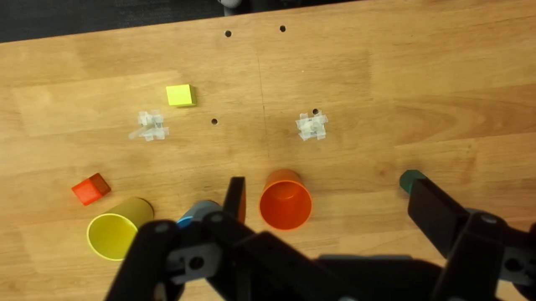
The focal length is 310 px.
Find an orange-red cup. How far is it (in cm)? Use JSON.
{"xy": [286, 209], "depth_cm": 49.4}
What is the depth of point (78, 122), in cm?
49.2
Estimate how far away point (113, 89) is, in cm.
47.7
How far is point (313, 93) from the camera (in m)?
0.474
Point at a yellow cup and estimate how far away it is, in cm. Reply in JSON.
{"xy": [112, 235], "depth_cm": 49.3}
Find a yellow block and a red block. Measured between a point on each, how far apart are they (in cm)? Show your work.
Yellow block: pixel (179, 95), depth ≈ 45.1 cm
Red block: pixel (88, 191), depth ≈ 49.0 cm
Gap in the image plane ≈ 21.4 cm
Depth gap = 49.0 - 45.1 = 3.9 cm
Distance = √(gap in the image plane² + depth gap²) = √(21.4² + 3.9²) = 21.8 cm
